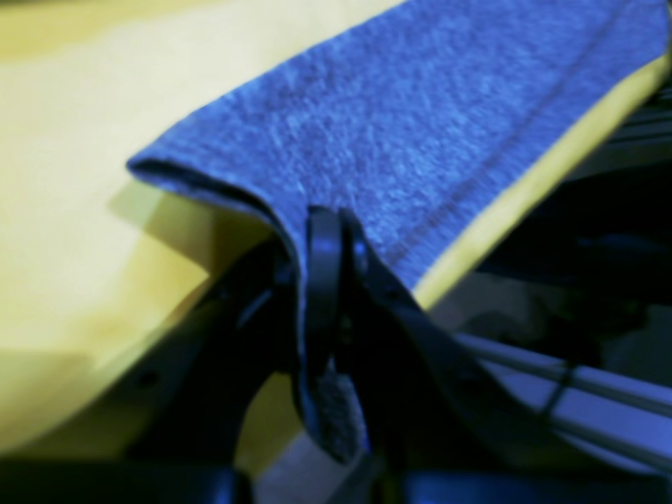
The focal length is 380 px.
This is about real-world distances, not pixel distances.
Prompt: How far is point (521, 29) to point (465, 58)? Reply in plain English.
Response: Best guess: 4.3 centimeters.

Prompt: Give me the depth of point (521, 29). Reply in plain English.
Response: That's 18.1 centimeters.

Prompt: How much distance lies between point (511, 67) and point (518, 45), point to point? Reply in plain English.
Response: About 1.3 centimeters.

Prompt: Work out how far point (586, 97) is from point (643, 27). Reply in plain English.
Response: The distance is about 7.3 centimeters.

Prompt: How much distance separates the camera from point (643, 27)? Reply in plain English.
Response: Depth: 22.9 centimeters.

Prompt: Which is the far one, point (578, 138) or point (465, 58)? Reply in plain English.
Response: Point (578, 138) is the farther one.

